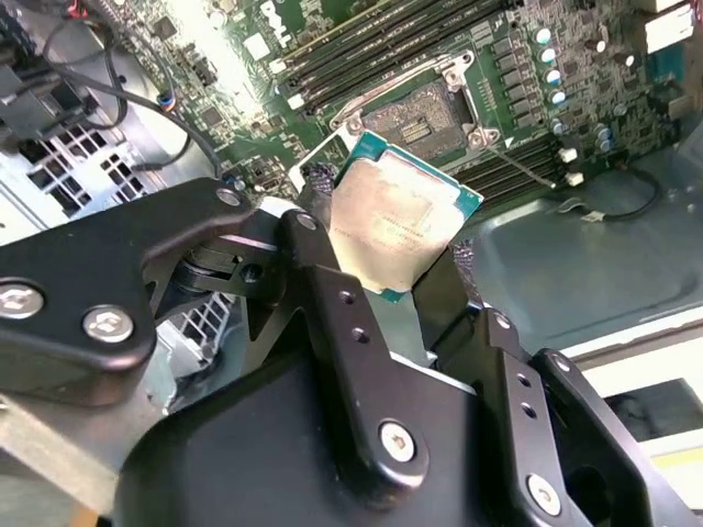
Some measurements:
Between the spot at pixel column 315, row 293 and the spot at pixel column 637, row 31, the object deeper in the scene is the spot at pixel column 637, row 31.
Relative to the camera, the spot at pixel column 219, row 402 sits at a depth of 6.2 cm.
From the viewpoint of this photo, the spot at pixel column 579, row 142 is 30.2 cm away.
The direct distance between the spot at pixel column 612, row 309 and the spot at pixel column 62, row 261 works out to 24.8 cm.
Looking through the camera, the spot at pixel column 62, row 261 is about 6.6 cm away.
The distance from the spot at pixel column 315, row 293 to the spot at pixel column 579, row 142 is 28.9 cm.
